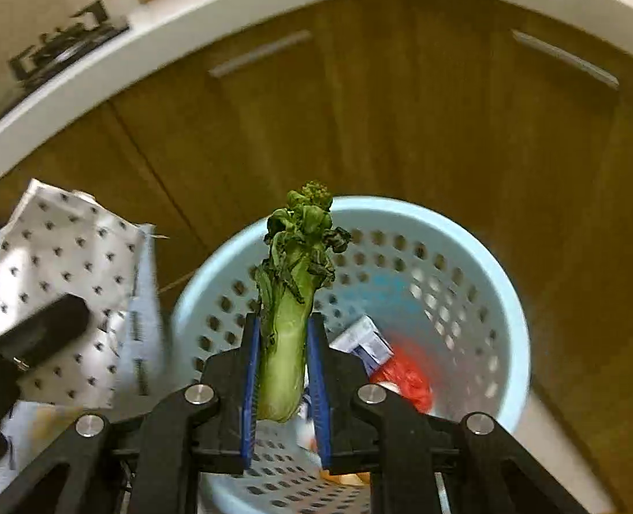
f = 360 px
Q1. Could you estimate how far the carton @ (363,342) is from the camera? Answer in centimetres. Leave out the unit.
A1. 37.7

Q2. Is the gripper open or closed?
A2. Partly closed, around a stalk

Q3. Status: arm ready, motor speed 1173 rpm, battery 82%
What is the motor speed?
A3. 1173 rpm

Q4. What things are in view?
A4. Gripper, green vegetable stalk, light blue basket, cabinets, counter, stove, patterned cloth

Q5. Is the corner cabinets @ (402,108) nearer to the point the photo was taken from than the point at (130,119)?
A5. No

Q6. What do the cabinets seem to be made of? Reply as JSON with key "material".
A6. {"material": "wood"}

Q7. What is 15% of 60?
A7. 9

Q8. Tell me how far into the scene the basket @ (477,270) sits, measured from the camera. Answer in centimetres. Leave out the unit.
A8. 25.3

Q9. How far away does the point at (487,329) sit from the point where this was shot? Answer in centimetres. Leave out the unit.
A9. 25.1

